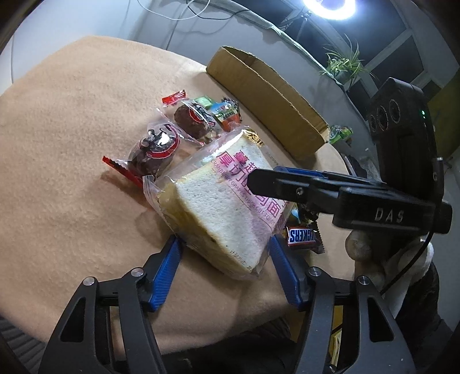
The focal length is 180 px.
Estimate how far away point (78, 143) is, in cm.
10.6
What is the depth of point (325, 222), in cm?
25.0
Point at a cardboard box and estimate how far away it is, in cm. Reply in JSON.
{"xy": [251, 81], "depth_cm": 24.6}
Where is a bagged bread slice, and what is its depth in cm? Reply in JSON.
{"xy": [200, 206], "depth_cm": 10.2}
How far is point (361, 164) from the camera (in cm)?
108.0
